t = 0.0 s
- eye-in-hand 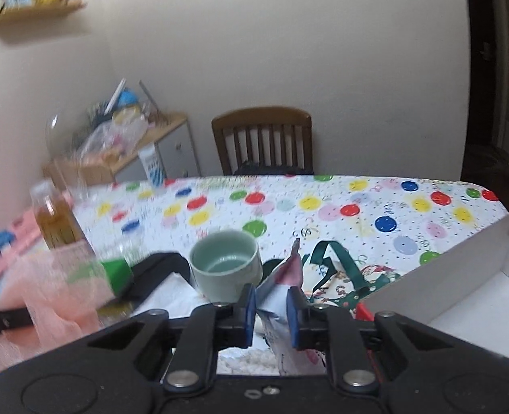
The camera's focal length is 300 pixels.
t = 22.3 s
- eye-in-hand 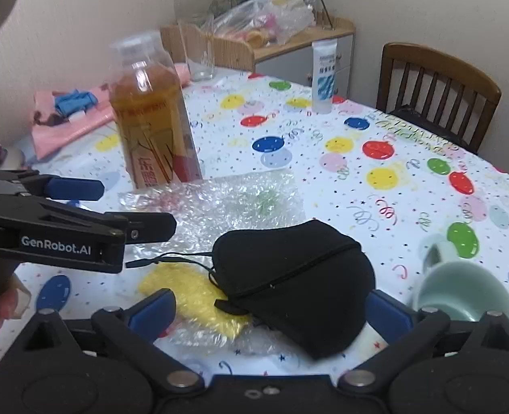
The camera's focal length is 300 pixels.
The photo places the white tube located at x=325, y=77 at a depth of 0.423m.
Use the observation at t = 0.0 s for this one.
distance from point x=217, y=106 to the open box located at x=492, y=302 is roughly 1.261m
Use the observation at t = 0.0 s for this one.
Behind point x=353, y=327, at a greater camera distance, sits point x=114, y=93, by 1.208m.
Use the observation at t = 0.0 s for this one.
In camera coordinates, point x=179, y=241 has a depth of 0.527m.
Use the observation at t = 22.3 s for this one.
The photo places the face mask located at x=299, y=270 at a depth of 0.213m.
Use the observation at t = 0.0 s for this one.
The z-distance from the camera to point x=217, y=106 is 1.299m.
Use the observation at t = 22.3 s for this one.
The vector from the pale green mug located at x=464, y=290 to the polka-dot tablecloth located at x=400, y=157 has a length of 0.248m.
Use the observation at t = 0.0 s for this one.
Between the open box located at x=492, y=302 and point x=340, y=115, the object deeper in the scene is point x=340, y=115.
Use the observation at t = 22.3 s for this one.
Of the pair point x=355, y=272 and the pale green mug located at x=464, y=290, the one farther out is point x=355, y=272.
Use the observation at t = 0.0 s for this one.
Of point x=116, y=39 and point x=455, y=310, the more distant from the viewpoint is point x=116, y=39.
